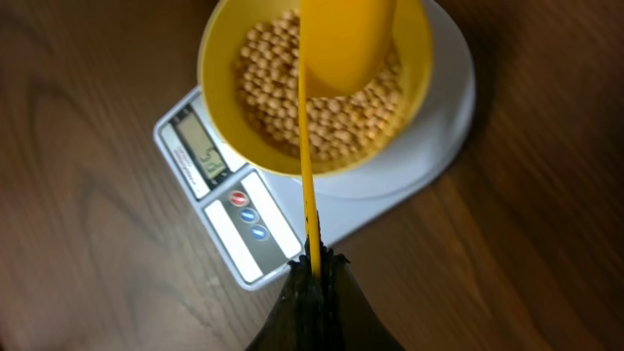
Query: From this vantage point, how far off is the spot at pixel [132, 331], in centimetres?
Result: 27cm
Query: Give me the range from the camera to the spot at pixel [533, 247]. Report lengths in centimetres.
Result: 21cm
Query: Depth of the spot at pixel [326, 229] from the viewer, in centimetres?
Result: 21cm
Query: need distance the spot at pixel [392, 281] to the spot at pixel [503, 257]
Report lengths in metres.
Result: 0.08m
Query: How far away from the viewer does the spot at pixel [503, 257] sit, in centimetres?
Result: 21cm
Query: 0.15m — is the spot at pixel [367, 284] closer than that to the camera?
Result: no
